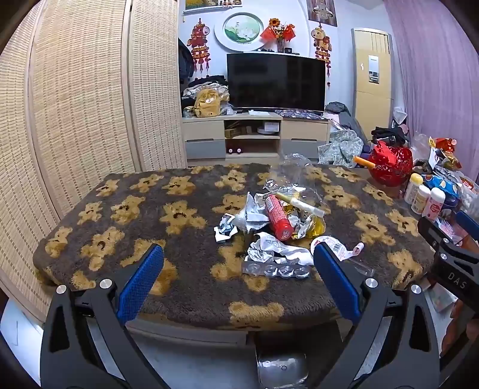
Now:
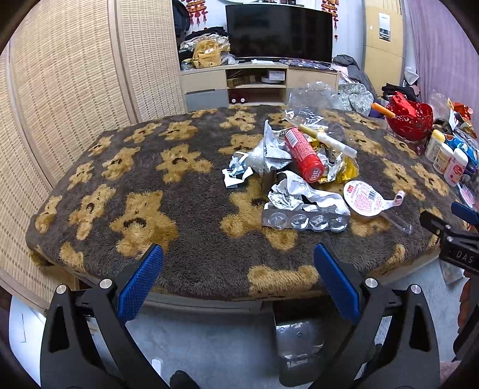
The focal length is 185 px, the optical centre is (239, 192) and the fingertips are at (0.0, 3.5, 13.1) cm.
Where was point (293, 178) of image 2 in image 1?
[266, 238]
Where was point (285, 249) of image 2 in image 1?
[258, 290]
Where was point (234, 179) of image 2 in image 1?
[223, 236]
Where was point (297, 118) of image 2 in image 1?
[275, 185]
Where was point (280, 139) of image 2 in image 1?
[261, 203]
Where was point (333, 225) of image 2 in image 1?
[298, 273]
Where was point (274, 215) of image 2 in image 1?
[251, 266]
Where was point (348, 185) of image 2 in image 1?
[316, 241]
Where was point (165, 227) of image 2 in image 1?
[167, 270]
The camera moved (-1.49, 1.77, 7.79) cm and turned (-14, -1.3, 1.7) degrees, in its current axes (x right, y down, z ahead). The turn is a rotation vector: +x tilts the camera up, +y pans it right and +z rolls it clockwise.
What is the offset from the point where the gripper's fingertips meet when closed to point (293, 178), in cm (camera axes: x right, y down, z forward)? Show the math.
In image 1: (266, 238)
Lens distortion: small
Corrected for the turn = (266, 238) rotated by (14, 1.3, -1.7) degrees = (270, 191)
Disparity in x = 270 − 293 = -23 px
Pixels from centre = 270 − 239 = 31 px
Depth = (focal length × move right − pixels from centre × move ahead) ÷ disparity = (185 × (-1.49) − 31 × 7.79) ÷ (-23) = (-275.65 − 241.49) ÷ (-23) = -517.14 ÷ (-23) = 22.5 cm
Right of the camera = (x − centre x) × depth ÷ focal length = (293 − 239) × 22.5 ÷ 185 = 6.6 cm
Down from the camera = (y − centre y) × depth ÷ focal length = (178 − 192) × 22.5 ÷ 185 = -1.7 cm
From the fingertips = (right, down, depth) − fingertips = (6.6, -1.7, 22.5) − (0.0, 3.5, 13.1) = (6.6, -5.2, 9.4) cm
If I closed now, would that point be between the fingertips? no
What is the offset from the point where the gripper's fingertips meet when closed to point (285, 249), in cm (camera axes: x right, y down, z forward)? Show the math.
In image 1: (258, 290)
Lens distortion: large, but it has little effect on this depth
Corrected for the turn = (258, 290) rotated by (14, 1.3, -1.7) degrees = (262, 237)
Disparity in x = 262 − 285 = -23 px
Pixels from centre = 262 − 239 = 23 px
Depth = (focal length × move right − pixels from centre × move ahead) ÷ disparity = (185 × (-1.49) − 23 × 7.79) ÷ (-23) = (-275.65 − 179.17) ÷ (-23) = -454.82 ÷ (-23) = 19.8 cm
Right of the camera ≈ 5.2 cm
Down from the camera ≈ 6.4 cm
From the fingertips = (right, down, depth) − fingertips = (5.2, 6.4, 19.8) − (0.0, 3.5, 13.1) = (5.2, 2.9, 6.7) cm
If I closed now, would that point be between the fingertips? no
